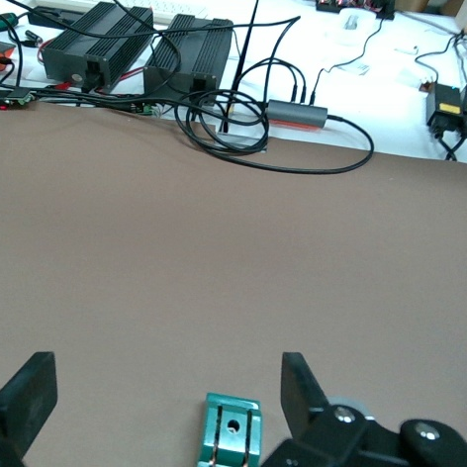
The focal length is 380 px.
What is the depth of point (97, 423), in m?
0.31
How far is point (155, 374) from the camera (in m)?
0.34
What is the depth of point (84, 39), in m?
0.66
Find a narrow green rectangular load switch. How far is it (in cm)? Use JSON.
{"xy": [232, 439], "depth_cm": 26.2}
